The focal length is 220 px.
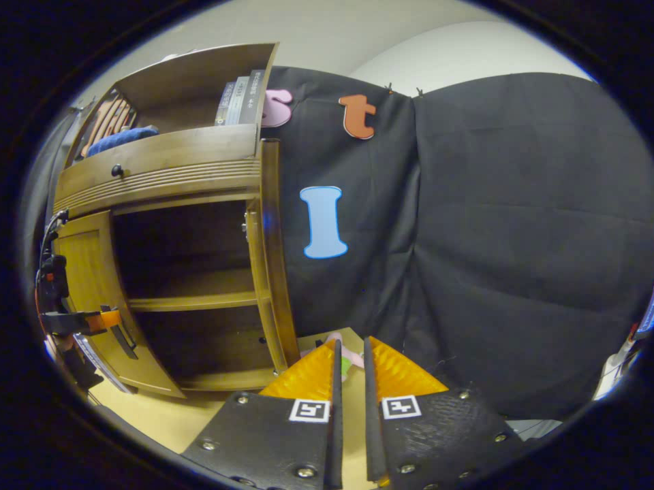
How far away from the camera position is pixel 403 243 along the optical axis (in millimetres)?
966

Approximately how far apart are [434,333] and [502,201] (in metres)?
0.801

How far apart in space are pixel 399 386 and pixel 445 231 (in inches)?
34.27

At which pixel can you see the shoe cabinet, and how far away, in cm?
(167, 169), 28.4 cm

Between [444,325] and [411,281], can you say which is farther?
[411,281]

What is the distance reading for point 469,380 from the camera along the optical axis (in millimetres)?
673

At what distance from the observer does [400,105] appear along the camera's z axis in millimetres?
865

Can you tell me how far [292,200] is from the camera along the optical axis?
32.12 inches

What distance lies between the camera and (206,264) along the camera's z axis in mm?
640

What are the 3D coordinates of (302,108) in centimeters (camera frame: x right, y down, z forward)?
(-11.6, -65.3, 75.4)

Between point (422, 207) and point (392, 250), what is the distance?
10.43 inches

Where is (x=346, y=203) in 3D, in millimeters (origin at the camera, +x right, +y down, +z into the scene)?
(77, -193, 869)

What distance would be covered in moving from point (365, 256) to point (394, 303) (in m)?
0.367

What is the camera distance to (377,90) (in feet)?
2.738

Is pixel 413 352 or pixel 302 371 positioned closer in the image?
pixel 302 371

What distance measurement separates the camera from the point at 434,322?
950 mm

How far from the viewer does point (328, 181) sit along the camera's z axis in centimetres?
84.0

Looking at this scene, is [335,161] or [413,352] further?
[413,352]
